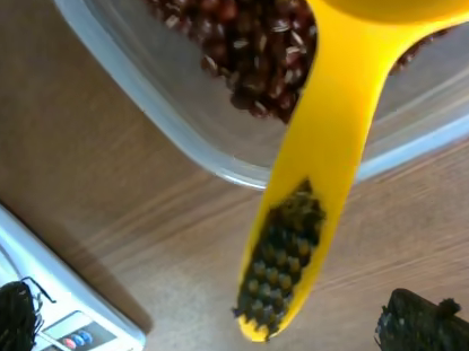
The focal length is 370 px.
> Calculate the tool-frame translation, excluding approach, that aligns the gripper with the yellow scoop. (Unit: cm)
Right by 3.7cm, then up by 7.1cm.
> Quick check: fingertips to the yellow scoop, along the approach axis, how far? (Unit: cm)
About 1.7cm.
